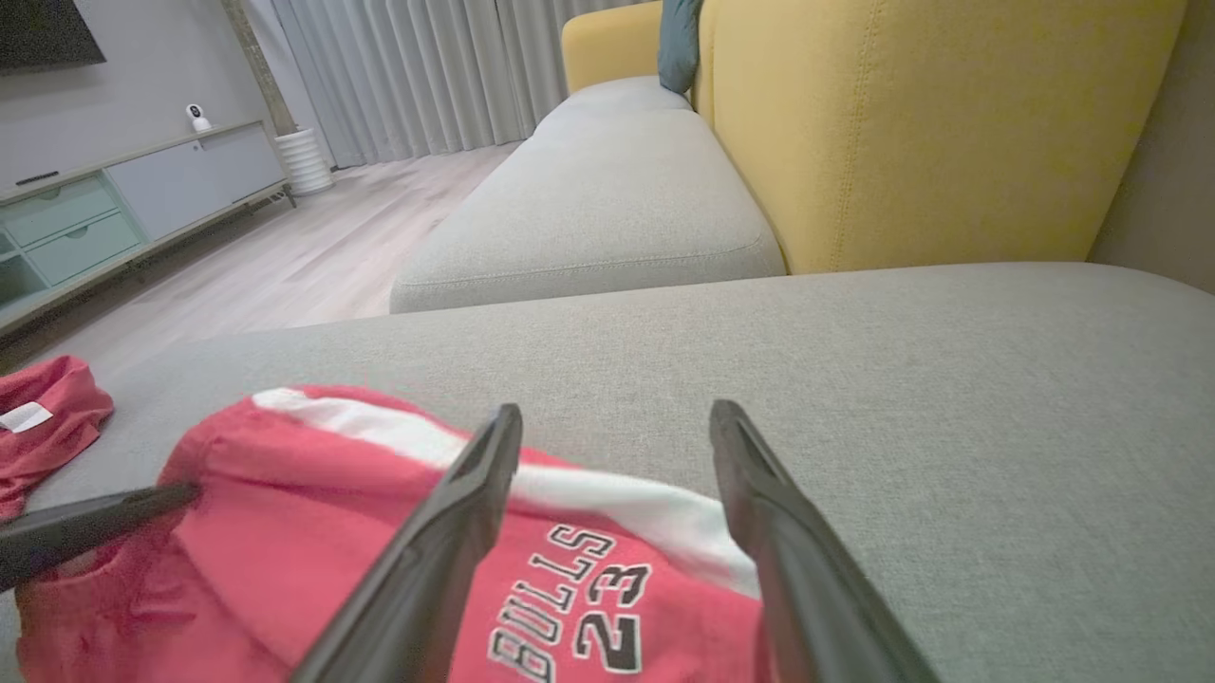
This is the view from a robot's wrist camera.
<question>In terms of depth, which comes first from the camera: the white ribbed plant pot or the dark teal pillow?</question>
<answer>The dark teal pillow.</answer>
